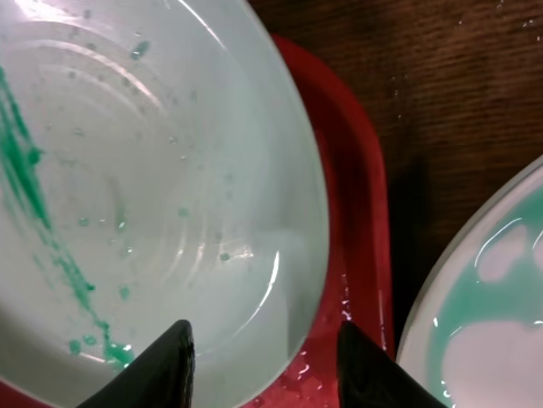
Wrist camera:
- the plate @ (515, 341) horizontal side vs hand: right
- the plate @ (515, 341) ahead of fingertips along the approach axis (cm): 1.1
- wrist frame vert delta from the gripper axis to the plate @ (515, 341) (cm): 1.3 down
